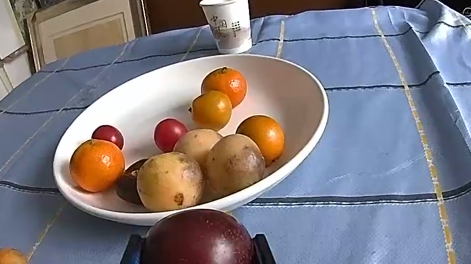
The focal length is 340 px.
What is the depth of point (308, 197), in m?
0.24
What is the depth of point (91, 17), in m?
1.34
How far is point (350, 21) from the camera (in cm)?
48.6
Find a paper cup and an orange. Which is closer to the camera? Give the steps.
Paper cup: at (226, 12), depth ≈ 44.7 cm
Orange: at (97, 161), depth ≈ 26.6 cm
Comparison: 26.6 < 44.7
Answer: orange
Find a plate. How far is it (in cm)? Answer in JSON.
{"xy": [284, 91], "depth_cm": 33.1}
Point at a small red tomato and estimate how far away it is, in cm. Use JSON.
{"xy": [168, 132], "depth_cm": 29.3}
